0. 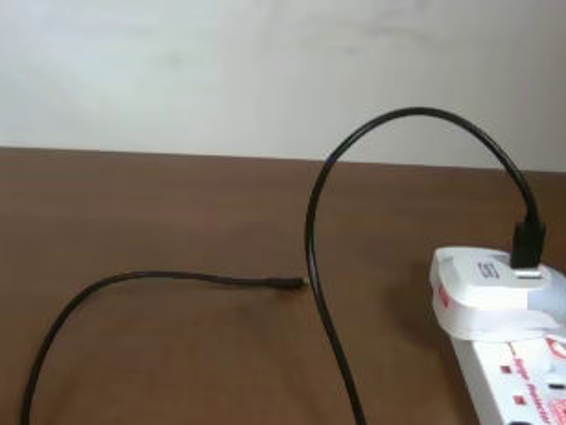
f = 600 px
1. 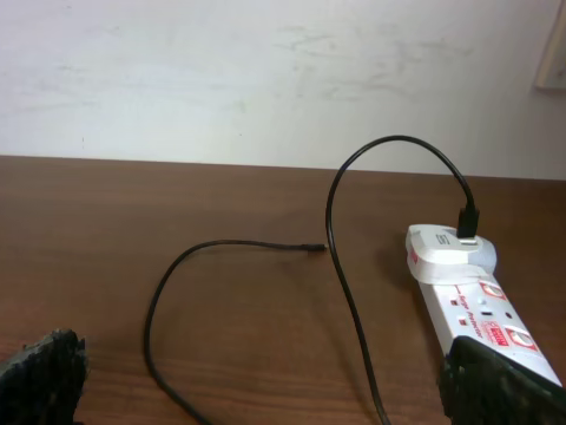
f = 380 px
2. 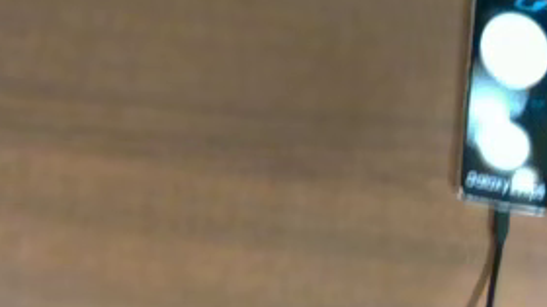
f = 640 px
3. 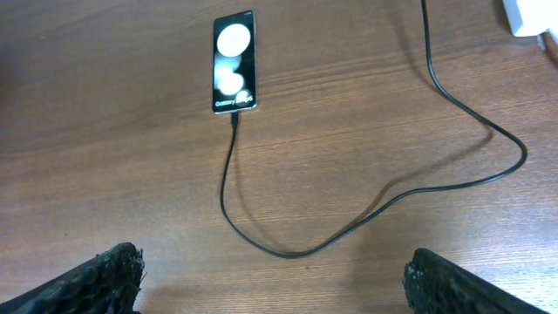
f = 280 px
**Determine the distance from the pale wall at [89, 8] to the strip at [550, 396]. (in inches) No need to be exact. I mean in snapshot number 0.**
19 inches

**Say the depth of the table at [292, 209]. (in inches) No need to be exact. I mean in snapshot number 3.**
15 inches

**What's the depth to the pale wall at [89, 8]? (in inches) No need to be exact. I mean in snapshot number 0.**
22 inches

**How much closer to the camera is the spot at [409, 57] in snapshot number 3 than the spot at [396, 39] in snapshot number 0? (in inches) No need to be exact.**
8 inches

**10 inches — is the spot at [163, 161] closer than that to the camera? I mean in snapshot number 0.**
no

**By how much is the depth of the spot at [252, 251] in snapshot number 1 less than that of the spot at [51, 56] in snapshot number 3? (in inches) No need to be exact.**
6 inches

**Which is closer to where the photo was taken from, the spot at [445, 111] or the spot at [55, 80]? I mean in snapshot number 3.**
the spot at [445, 111]

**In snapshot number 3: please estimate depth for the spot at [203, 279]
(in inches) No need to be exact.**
15 inches

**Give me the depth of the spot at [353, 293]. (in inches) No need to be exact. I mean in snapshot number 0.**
17 inches

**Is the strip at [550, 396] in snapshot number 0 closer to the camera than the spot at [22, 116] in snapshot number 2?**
yes

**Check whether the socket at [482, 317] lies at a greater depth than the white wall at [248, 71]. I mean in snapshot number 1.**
no

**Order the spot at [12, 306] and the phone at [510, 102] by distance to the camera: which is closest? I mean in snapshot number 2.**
the spot at [12, 306]

